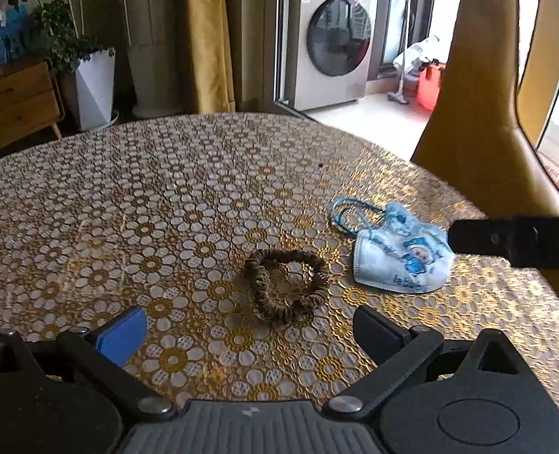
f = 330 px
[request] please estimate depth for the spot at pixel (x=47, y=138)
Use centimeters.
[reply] The spot at pixel (x=47, y=138) sits about 128.1 centimeters away.
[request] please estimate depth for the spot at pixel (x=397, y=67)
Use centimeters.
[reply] The spot at pixel (x=397, y=67) sits about 208.8 centimeters away.
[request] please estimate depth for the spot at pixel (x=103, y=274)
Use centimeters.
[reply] The spot at pixel (x=103, y=274) sits about 25.2 centimeters away.
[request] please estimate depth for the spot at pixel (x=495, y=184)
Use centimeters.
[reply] The spot at pixel (x=495, y=184) sits about 52.0 centimeters away.
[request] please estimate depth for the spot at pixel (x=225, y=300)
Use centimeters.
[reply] The spot at pixel (x=225, y=300) sits about 24.6 centimeters away.
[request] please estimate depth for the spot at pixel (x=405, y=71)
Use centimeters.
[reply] The spot at pixel (x=405, y=71) sits about 206.0 centimeters away.
